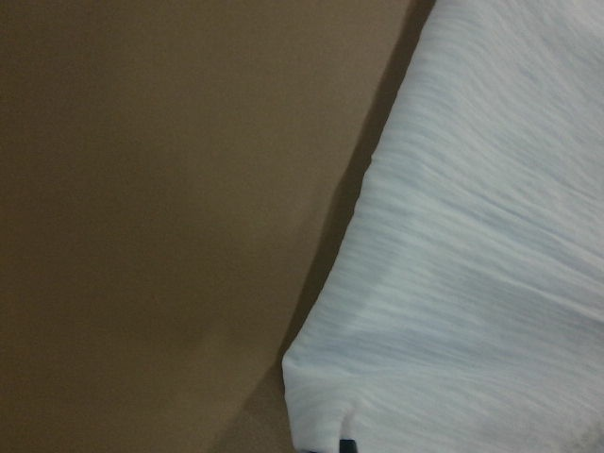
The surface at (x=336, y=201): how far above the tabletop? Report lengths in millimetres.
about 0 millimetres
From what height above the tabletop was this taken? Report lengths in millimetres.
about 170 millimetres
